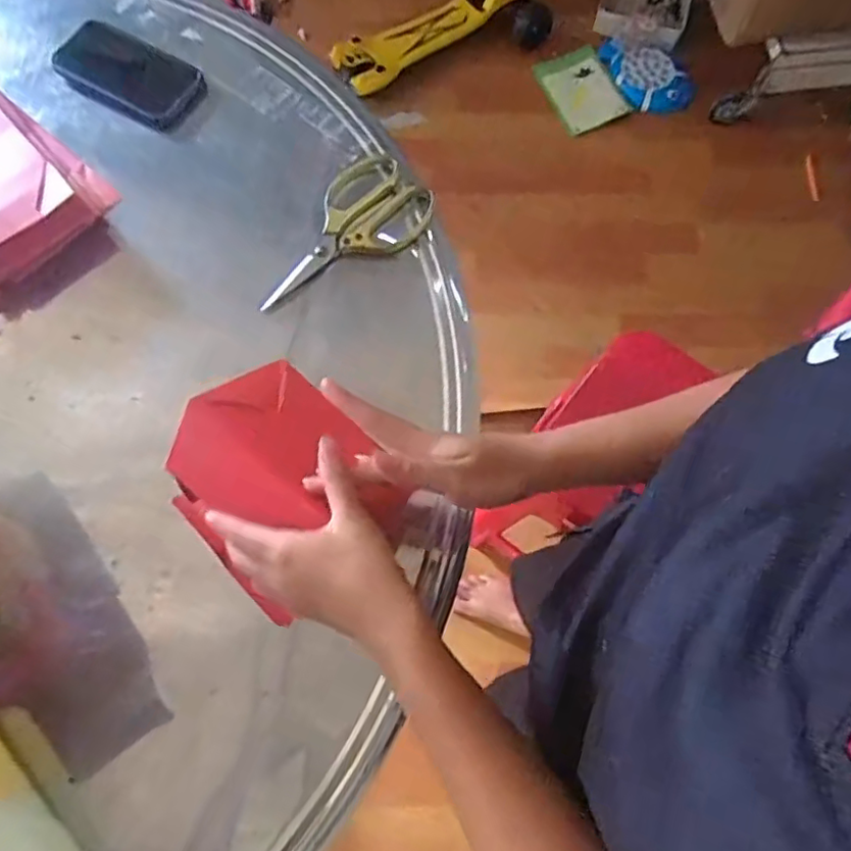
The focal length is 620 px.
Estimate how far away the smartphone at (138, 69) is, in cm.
68.4
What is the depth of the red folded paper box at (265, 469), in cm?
43.8
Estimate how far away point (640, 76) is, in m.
1.607
